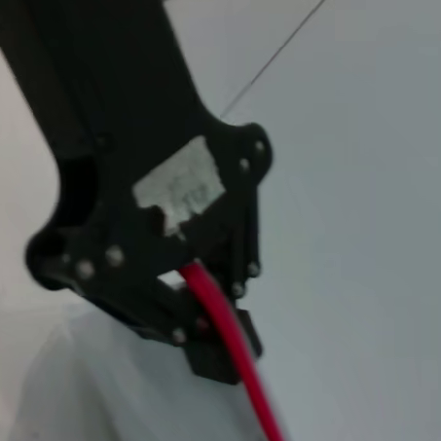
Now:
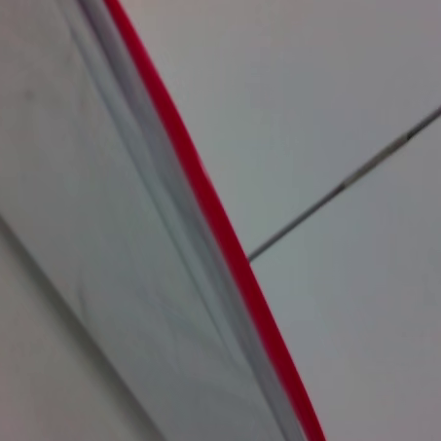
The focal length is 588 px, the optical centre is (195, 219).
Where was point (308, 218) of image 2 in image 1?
out of view
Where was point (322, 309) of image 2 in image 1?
out of view
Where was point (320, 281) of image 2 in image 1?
out of view
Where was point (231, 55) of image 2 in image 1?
[366, 366]
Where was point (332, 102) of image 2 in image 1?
out of view
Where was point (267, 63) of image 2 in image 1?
[403, 383]
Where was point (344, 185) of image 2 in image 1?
out of view
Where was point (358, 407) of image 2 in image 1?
out of view
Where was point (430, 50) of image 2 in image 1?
out of view
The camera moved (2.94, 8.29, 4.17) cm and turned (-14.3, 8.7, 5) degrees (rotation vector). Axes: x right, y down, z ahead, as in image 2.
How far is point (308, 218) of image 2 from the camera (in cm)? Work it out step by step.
Match in image 1: out of view, so can't triangulate
Depth ≈ 33.1 cm
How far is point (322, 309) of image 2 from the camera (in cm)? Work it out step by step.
Match in image 1: out of view, so can't triangulate
Depth ≈ 33.7 cm
